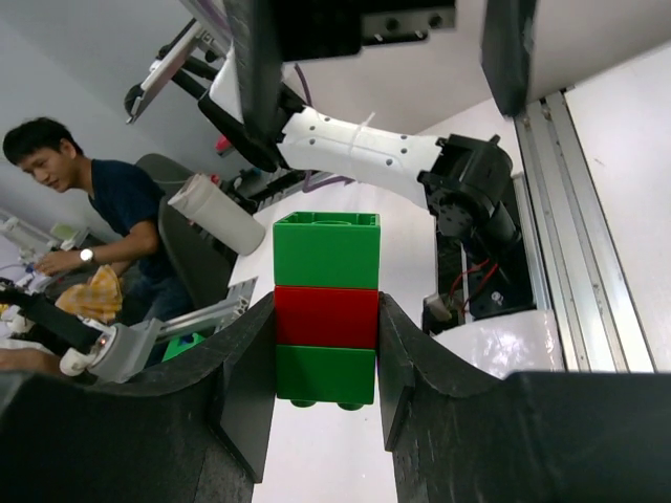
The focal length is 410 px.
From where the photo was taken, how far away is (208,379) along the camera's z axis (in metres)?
0.074

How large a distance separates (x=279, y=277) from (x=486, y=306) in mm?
379

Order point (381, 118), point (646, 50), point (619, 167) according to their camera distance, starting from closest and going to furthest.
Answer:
point (619, 167) → point (646, 50) → point (381, 118)

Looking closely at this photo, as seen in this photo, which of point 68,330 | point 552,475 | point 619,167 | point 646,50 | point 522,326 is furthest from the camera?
point 68,330

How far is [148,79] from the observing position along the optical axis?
743mm

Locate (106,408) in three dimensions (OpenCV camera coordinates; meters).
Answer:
(-0.026, 0.017, 0.044)

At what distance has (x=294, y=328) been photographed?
0.126 m

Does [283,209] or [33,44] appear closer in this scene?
[283,209]

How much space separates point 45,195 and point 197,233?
153.6 centimetres

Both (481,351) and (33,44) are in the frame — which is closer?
(481,351)

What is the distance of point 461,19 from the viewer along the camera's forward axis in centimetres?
58.3

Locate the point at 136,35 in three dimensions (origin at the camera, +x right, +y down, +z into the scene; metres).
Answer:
(-1.072, -1.101, 2.097)

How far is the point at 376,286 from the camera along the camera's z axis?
123mm

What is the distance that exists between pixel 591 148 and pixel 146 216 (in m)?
1.418

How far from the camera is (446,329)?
1.577 feet

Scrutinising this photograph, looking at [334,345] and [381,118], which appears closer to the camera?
[334,345]

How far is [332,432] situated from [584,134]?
19.13 inches

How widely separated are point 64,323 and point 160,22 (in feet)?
5.954

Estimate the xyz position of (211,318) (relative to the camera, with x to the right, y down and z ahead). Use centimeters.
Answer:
(-25.1, 13.1, 77.4)

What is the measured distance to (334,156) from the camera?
0.470 m

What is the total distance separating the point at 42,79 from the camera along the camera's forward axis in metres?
2.270

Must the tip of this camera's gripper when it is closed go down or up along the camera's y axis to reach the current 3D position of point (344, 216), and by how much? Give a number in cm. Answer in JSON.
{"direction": "up", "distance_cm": 3.0}

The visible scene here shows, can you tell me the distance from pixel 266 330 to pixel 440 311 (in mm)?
412

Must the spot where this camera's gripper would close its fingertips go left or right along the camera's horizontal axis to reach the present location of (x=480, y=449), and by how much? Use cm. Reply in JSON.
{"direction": "right", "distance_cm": 2.0}

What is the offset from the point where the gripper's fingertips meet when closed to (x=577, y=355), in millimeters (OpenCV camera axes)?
(222, 81, 229)

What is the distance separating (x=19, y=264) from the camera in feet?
7.718

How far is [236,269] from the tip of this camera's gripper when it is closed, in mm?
755
